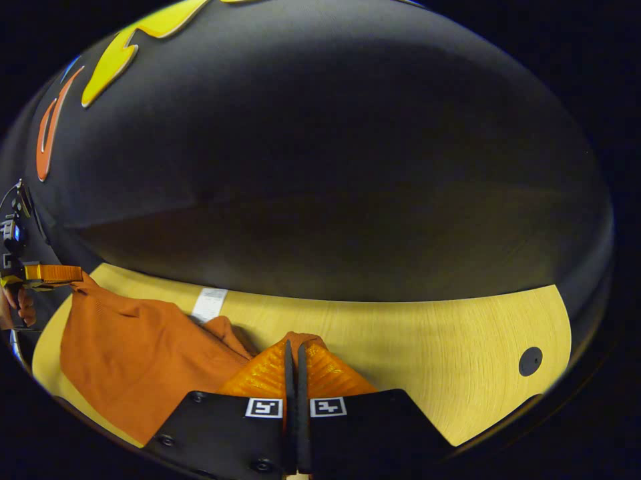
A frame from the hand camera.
### Can you tell me whether the spot at (225, 367) or the spot at (193, 185) is closer to the camera?
the spot at (193, 185)

### camera to the spot at (167, 267) distance pls
In mm, please.
266 mm

### Please verify whether the lens is less than 500 mm from the spot at (171, 310).
yes

### Estimate the camera's range to the spot at (140, 335). In mm, please.
205 mm

### Estimate the distance from the camera to the spot at (340, 357). In mm, please.
199 mm

### Can you tell how far the spot at (212, 344) is from the camera (mm)?
198 mm

### Please compute the straight-line distance between the spot at (171, 310) and the spot at (212, 344). In mm, please.
107 mm

